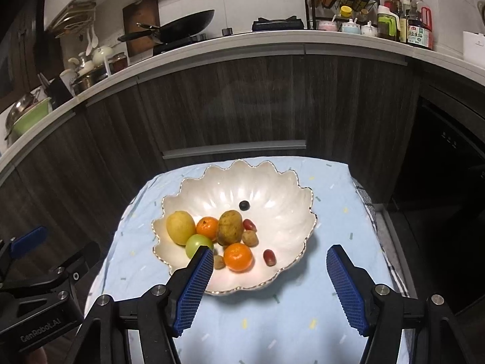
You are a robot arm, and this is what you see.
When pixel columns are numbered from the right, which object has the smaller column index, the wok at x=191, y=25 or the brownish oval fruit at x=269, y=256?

the brownish oval fruit

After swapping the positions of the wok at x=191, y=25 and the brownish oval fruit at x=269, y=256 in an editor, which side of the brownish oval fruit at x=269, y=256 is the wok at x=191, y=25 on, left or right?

right

